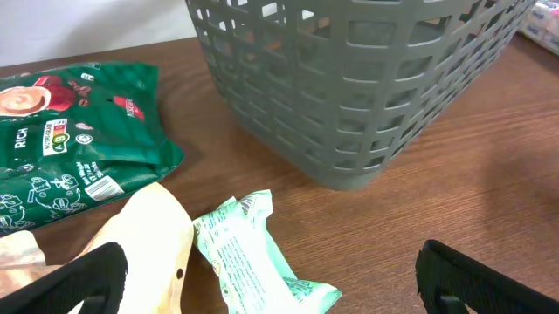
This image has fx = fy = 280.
If crop_x is updated from the mint green packet located at column 263, row 289's center x to the green Nescafe packet located at column 88, row 149's center x, does the crop move toward the left or right?
Answer: Left.
Sweeping sideways from the photo's centre, which direction gets you to the edge without ever passing the green Nescafe packet located at column 88, row 149, left or right?
Answer: Right.
Working up from the photo's lower edge, would the mint green packet located at column 263, row 289 be met later than the green Nescafe packet located at column 88, row 149?
Answer: No.
